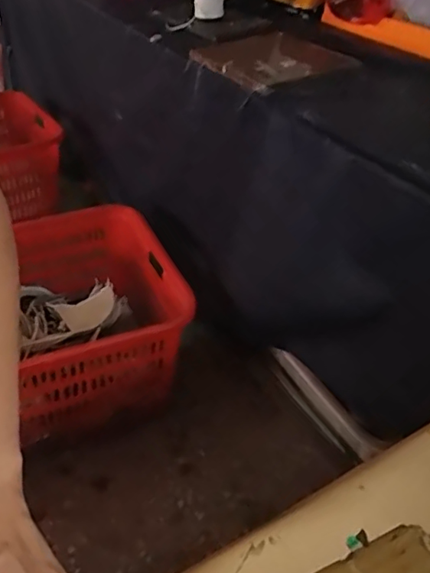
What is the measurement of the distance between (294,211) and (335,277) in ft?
0.446

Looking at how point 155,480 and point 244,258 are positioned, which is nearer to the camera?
point 244,258

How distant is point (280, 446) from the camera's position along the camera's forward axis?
1252 millimetres

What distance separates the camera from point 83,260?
56.33 inches

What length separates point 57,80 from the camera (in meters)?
1.843

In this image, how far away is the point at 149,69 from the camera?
1528mm

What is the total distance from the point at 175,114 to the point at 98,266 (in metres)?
0.466

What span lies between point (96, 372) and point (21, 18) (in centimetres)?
149.5

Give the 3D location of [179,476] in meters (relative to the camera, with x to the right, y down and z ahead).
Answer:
(-0.080, 0.419, 1.217)

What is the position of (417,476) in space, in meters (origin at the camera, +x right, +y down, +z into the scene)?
(0.131, 0.123, 0.369)

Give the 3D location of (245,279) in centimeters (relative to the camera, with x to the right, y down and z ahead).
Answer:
(6.2, -1.6, 113.4)

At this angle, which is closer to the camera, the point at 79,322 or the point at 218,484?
the point at 218,484

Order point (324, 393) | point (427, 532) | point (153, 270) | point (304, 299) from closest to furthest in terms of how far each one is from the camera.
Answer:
1. point (427, 532)
2. point (304, 299)
3. point (324, 393)
4. point (153, 270)

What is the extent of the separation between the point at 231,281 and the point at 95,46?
3.387ft

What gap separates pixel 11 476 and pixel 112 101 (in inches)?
61.30

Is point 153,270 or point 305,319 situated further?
point 153,270

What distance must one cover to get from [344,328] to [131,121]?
38.88 inches

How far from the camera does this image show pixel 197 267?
1503mm

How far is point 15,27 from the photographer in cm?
191.8

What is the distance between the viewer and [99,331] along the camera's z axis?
1.323 metres

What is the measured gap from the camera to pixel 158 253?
1.287 metres

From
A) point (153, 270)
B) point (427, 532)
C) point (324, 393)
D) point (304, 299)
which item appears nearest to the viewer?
point (427, 532)

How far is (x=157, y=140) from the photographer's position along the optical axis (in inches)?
61.13
